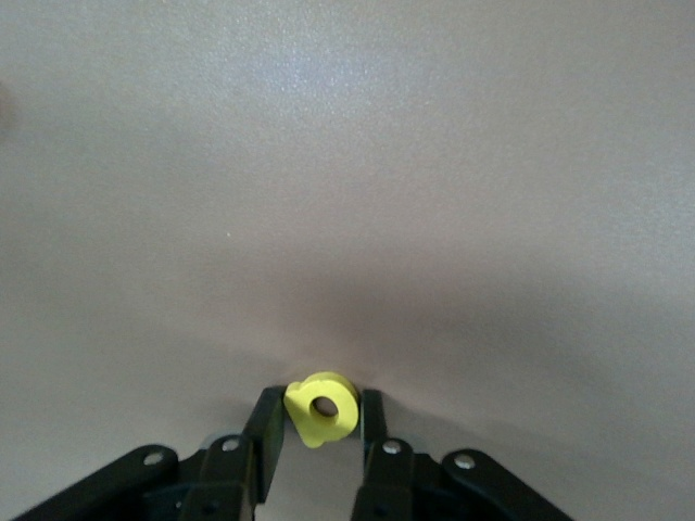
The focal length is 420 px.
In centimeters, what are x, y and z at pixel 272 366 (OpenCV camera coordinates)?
(-3.0, 3.9, 15.9)

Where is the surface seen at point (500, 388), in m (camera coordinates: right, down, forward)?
(0.054, 0.046, 0.152)

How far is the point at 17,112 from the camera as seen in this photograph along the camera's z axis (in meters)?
0.152

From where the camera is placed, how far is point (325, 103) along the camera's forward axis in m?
0.141

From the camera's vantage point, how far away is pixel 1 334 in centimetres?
16.7

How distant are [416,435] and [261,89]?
5.39 inches

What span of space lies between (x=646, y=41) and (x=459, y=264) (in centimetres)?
8.9

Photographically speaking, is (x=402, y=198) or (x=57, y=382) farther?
(x=57, y=382)

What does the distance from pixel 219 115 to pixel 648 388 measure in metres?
0.178

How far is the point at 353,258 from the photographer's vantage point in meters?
0.149

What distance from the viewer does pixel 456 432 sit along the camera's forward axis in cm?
15.6

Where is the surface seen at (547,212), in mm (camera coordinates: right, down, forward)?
(66, -17, 140)

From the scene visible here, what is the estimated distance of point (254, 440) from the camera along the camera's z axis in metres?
0.125

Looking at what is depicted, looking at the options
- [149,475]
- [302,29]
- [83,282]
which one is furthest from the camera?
[83,282]

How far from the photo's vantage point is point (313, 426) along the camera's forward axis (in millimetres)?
153

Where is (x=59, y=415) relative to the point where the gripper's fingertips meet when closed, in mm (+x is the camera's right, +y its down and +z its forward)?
(-109, 3, 8)

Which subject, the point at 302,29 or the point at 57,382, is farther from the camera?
the point at 57,382

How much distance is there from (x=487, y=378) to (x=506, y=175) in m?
0.072

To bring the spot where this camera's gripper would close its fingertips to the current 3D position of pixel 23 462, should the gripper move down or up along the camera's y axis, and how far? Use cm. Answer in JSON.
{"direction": "down", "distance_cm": 2.5}

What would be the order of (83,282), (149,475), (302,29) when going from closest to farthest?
(149,475), (302,29), (83,282)

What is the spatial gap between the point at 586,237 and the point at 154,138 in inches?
6.04

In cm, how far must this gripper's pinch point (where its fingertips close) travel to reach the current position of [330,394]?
1.9

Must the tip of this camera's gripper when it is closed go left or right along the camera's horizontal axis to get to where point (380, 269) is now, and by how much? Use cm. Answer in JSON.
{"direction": "right", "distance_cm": 2.2}

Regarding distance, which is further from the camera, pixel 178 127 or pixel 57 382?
pixel 57 382

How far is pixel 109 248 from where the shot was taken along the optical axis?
15.7 centimetres

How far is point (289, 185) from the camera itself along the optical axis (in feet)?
0.482

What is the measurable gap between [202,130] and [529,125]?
11.1cm
